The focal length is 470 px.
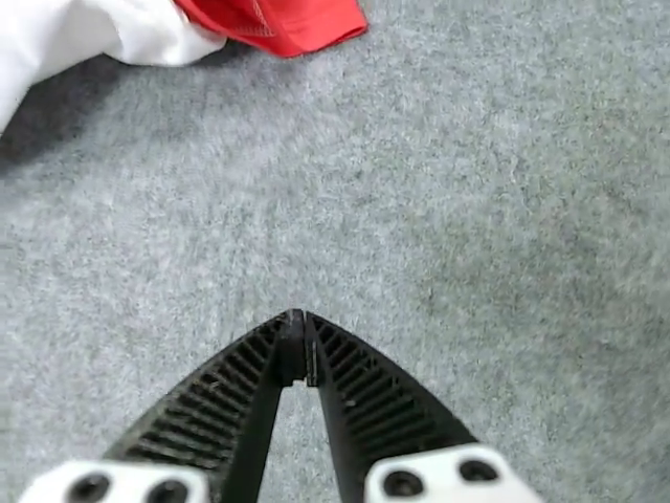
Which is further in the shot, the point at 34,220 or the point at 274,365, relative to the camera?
the point at 34,220

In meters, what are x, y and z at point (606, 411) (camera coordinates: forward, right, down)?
(0.207, 0.123, 0.071)

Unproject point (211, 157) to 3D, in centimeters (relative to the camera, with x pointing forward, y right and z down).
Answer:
(24.4, -5.7, -4.5)

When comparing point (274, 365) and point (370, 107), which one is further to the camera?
point (370, 107)

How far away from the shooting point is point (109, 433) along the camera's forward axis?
235 millimetres

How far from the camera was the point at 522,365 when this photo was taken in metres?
0.213

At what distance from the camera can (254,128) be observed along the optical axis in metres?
0.243

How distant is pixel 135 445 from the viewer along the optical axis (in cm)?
8.3

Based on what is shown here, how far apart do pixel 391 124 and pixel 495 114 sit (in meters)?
0.050

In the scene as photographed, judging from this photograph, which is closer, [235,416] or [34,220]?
[235,416]

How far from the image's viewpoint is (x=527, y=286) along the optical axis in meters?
0.217

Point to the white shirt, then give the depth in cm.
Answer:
(72, 31), 21.2 cm

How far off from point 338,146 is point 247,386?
159mm

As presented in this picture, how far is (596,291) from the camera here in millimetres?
213

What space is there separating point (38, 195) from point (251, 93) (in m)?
0.126

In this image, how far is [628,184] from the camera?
0.713 feet

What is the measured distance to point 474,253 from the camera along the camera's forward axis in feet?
0.729

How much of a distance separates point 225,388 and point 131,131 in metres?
0.194

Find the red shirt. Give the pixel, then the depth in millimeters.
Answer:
(277, 18), 233 millimeters
